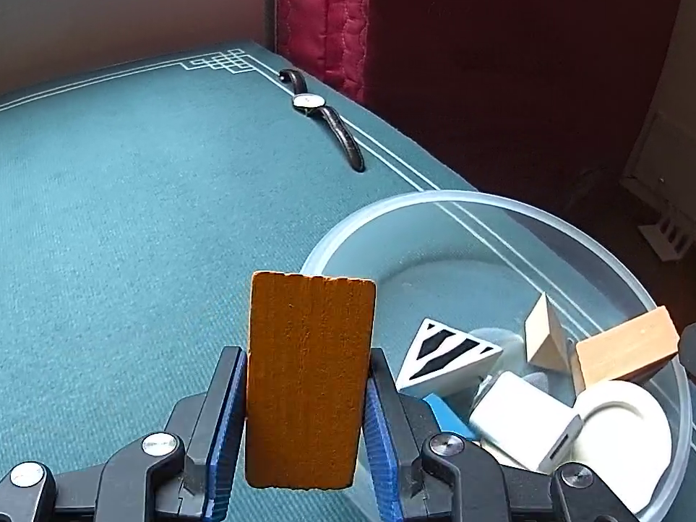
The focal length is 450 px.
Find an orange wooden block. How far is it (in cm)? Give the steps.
Position in the image: (308, 368)
Opposite edges: (247, 378), (364, 387)
Apparent size = √((364 − 247)² + (387 − 378)²) = 117 px
Real size ≈ 2.8 cm
Distance = focal length × real size / apparent size = 450 × 2.8 / 117 = 10.8 cm
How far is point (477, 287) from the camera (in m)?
0.258
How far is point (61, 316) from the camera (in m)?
0.212
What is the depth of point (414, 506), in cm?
6.7
